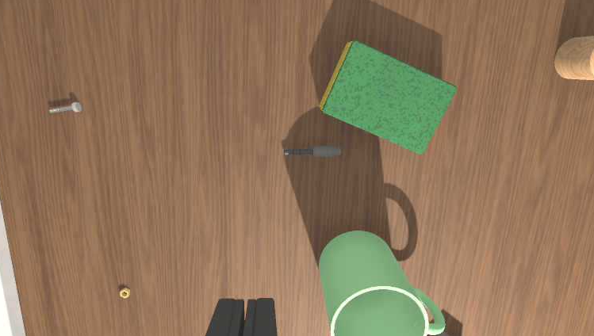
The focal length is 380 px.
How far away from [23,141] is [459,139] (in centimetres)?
45.5

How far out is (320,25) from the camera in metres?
0.370

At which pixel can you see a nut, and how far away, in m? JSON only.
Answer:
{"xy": [125, 295], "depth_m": 0.437}

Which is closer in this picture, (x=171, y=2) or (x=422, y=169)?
(x=171, y=2)

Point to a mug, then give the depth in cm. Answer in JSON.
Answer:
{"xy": [373, 313], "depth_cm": 41.3}

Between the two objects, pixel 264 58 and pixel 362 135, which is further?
pixel 362 135

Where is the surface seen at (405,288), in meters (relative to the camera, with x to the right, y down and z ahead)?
(0.093, 0.104, 0.327)

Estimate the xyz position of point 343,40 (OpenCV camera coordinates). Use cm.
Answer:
(4.5, -12.4, 37.4)

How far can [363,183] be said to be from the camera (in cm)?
41.4

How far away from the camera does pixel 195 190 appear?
0.409m

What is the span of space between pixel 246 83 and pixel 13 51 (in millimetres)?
227

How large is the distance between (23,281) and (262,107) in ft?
1.129

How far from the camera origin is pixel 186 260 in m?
0.431

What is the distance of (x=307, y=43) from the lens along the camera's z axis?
1.225 ft

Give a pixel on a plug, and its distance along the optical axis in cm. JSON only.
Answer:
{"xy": [315, 151], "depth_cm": 39.1}

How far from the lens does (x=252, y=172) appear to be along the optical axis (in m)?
0.406

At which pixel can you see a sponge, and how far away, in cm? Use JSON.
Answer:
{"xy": [386, 97], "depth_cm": 35.5}

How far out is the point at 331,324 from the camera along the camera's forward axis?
330mm

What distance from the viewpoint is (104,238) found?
0.420 meters

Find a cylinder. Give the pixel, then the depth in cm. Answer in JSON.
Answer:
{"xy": [591, 57], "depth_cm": 34.1}

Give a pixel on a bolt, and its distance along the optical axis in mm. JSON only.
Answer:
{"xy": [74, 107], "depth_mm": 372}

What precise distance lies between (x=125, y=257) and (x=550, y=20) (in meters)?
0.507
